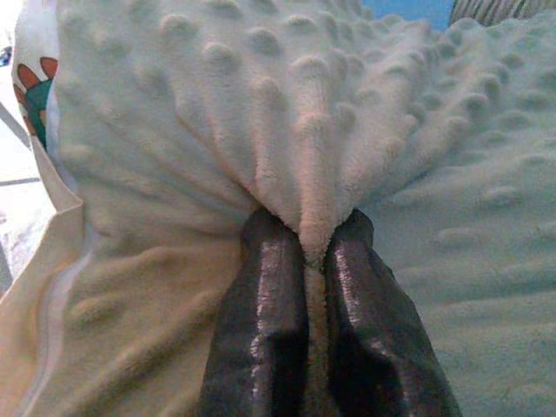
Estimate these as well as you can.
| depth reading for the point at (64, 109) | 0.100 meters |
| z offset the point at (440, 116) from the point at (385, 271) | 0.050 meters |
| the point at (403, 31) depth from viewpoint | 0.144 meters |
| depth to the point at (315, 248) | 0.075 meters |
